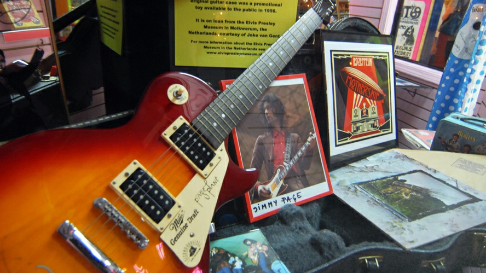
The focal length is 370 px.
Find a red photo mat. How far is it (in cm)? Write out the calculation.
Pixel: (291, 125)
Edges: (281, 76), (285, 204)
Apparent size = √((285 − 281)² + (204 − 76)²) = 128 px
Real size ≈ 30.2 cm
Distance = focal length × real size / apparent size = 370 × 30.2 / 128 = 87.3 cm
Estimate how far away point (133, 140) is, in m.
0.617
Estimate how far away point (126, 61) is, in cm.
78.4
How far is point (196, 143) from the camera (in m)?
0.678
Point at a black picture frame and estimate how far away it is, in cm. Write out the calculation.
Pixel: (341, 110)
Edges: (354, 160), (356, 33)
Apparent size = √((356 − 354)² + (160 − 33)²) = 127 px
Real size ≈ 34.1 cm
Distance = focal length × real size / apparent size = 370 × 34.1 / 127 = 99.3 cm
